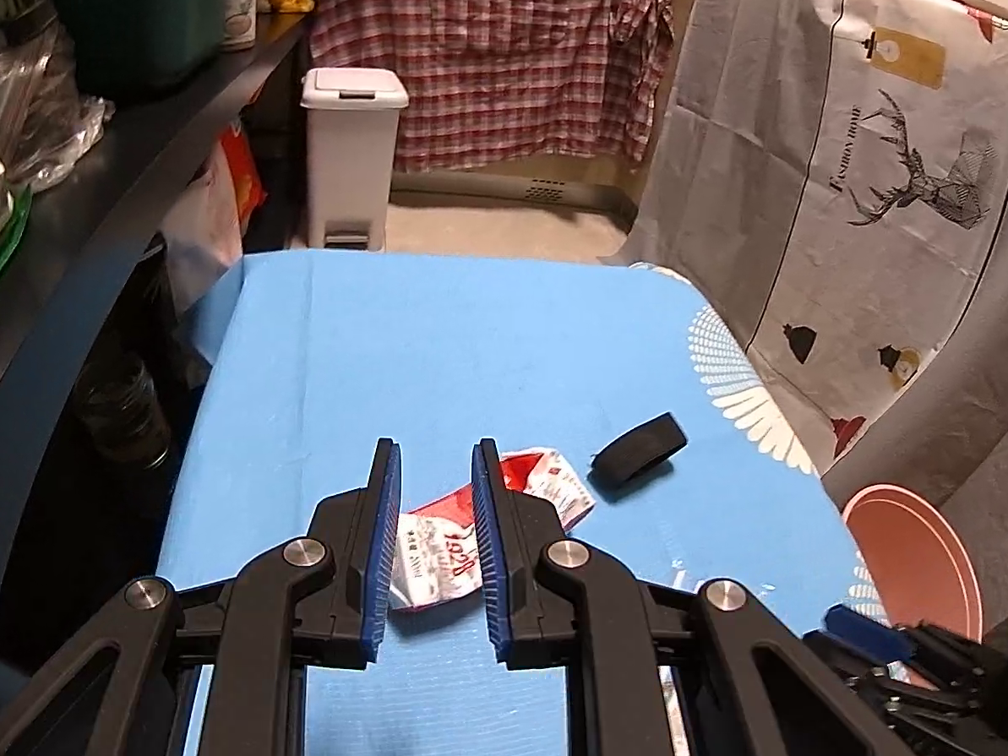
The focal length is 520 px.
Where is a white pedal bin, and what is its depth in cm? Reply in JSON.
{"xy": [355, 106], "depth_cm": 84.8}
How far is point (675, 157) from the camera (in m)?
1.015
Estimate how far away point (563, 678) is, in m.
0.214
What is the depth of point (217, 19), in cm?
43.9
